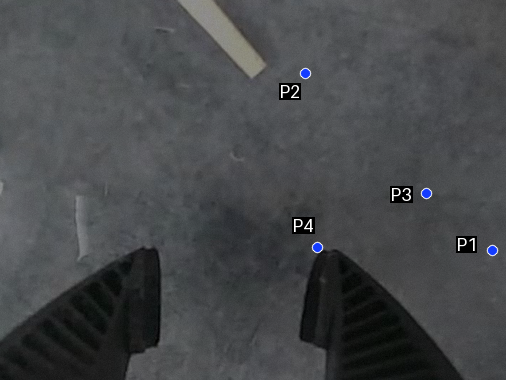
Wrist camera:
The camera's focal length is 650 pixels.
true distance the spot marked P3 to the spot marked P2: 37 millimetres
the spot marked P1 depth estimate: 149 millimetres
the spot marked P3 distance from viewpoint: 146 millimetres
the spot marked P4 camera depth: 148 millimetres
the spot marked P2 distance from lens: 139 millimetres
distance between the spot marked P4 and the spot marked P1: 38 millimetres
